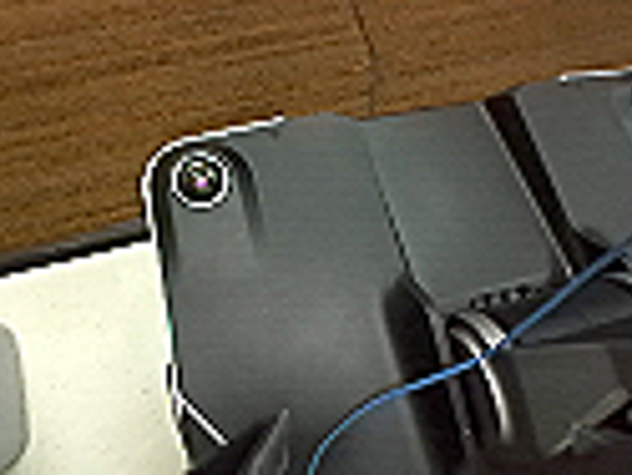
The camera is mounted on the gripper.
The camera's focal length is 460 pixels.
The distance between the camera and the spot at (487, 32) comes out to 862 millimetres.
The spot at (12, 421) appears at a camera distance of 667 millimetres.
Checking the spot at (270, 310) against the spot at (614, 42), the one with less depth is the spot at (270, 310).
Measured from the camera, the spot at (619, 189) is 500 millimetres away.
